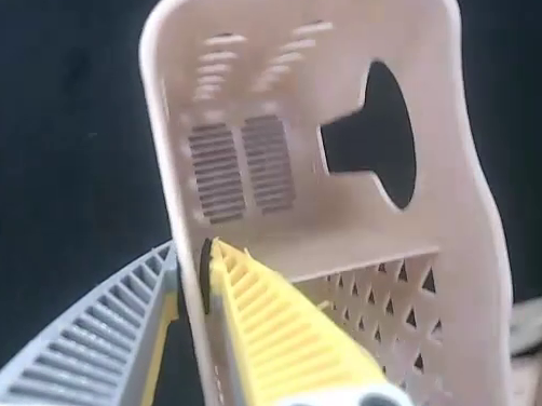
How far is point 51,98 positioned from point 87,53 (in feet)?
0.110

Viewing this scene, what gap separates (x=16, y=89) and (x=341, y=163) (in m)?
0.195

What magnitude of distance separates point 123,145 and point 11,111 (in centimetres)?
6.6

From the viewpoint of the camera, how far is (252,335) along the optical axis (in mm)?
98

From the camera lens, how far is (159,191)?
0.273 meters

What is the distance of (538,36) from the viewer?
302mm

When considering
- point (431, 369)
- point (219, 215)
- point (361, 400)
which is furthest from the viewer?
point (219, 215)

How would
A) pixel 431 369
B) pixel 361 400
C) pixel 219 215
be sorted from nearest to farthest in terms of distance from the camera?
1. pixel 361 400
2. pixel 431 369
3. pixel 219 215

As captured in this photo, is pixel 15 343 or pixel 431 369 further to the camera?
pixel 15 343

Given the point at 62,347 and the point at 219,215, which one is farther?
the point at 219,215

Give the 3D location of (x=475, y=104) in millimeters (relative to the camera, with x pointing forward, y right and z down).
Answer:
(296, 120, -58)

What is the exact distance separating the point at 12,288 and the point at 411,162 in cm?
24.2

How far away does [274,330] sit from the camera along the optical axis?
99 mm

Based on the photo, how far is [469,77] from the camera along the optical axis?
29.7 cm

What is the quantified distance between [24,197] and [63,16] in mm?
107

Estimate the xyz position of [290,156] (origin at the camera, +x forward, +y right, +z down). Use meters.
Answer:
(0.255, 0.010, -0.024)

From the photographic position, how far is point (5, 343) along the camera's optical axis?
0.257 m

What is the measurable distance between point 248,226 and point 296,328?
0.503 feet

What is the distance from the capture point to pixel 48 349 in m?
0.088

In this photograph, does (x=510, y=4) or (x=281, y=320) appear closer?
(x=281, y=320)

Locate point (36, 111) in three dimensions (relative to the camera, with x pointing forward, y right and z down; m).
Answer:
(0.268, -0.133, -0.051)

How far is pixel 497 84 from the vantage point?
298 millimetres

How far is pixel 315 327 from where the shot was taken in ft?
0.324
